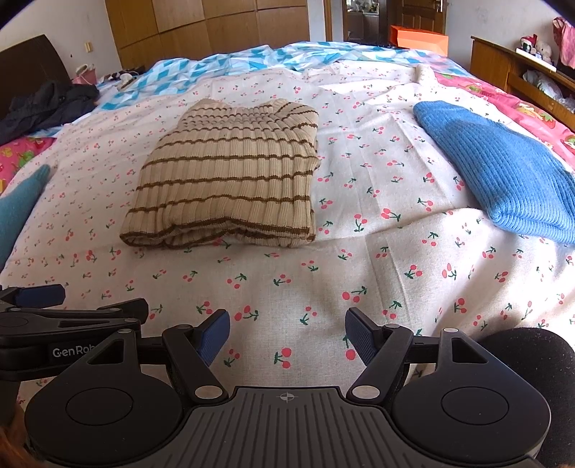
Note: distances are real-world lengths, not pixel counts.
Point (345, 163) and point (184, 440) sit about 29.2 cm from each other.
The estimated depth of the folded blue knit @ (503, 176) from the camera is 18.3 cm.
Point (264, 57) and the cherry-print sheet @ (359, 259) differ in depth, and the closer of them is the cherry-print sheet @ (359, 259).
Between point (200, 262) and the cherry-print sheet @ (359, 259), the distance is 13.2 cm.
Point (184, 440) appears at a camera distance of 4.0 cm.
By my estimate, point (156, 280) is 20.6 cm from the camera.
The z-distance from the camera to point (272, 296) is 18.7 cm.
